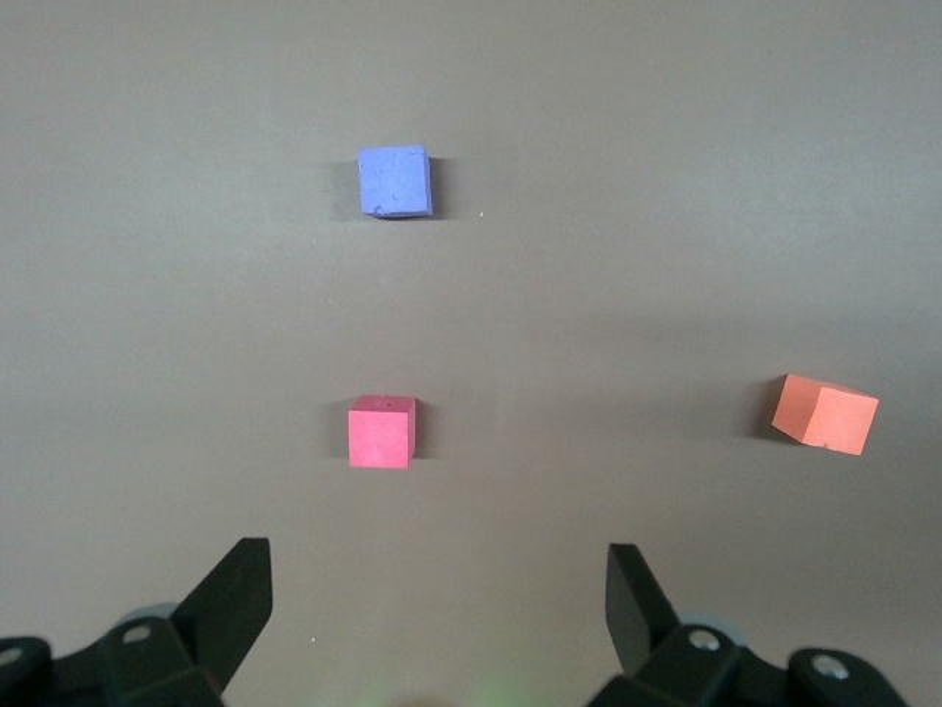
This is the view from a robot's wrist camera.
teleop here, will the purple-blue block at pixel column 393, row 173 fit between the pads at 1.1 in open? no
